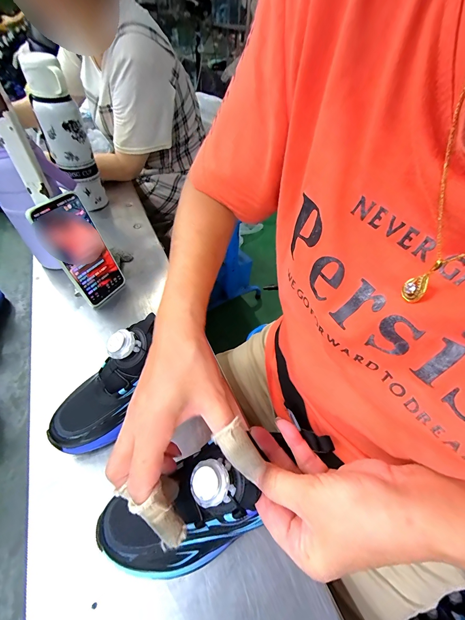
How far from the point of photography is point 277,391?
14.49 inches

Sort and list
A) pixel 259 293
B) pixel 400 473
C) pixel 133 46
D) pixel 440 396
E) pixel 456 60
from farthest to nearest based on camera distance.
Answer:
pixel 259 293, pixel 133 46, pixel 400 473, pixel 440 396, pixel 456 60

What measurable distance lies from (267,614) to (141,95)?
0.850 meters

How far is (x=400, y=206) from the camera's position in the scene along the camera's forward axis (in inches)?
5.41

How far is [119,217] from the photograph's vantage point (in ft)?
2.074

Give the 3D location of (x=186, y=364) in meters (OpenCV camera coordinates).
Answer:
(-0.034, 0.040, 0.194)

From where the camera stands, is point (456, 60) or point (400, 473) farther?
point (400, 473)

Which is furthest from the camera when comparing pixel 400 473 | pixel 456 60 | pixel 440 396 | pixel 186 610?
pixel 186 610

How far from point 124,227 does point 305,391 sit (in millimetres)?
563

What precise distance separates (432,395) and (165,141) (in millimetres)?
772

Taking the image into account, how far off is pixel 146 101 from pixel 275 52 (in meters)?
0.574

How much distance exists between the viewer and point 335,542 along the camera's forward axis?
0.152m

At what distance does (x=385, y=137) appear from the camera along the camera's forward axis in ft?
0.433

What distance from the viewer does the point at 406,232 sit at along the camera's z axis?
139 millimetres

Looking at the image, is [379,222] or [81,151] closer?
[379,222]

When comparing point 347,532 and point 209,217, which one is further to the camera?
point 209,217

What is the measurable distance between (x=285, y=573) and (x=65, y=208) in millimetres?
488

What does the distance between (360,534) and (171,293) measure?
20.1cm

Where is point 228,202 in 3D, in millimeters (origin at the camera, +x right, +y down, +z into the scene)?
(-4, -106, 261)

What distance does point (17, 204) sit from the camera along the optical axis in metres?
0.390

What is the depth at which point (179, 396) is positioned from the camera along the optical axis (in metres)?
0.188

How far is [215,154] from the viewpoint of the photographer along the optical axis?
24.5cm

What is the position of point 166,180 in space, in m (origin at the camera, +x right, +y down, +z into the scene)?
(-0.207, -0.406, 0.824)
